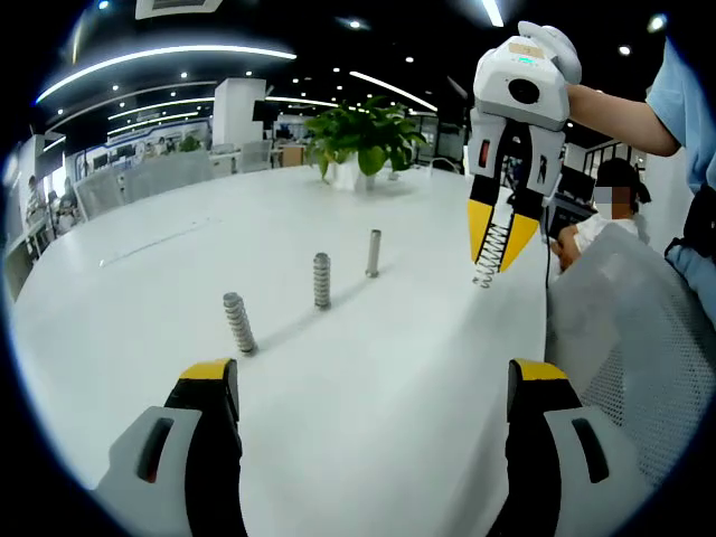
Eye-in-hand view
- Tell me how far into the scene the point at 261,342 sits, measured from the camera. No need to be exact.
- Around 19 cm.
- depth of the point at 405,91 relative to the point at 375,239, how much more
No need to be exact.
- Around 439 cm.
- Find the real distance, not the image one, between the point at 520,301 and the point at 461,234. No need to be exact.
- Around 23 cm.
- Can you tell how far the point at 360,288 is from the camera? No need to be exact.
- Around 28 cm.
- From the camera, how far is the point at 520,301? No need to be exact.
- Around 27 cm.
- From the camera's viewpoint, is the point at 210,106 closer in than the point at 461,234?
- No.
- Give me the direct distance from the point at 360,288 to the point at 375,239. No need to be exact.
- Around 6 cm.
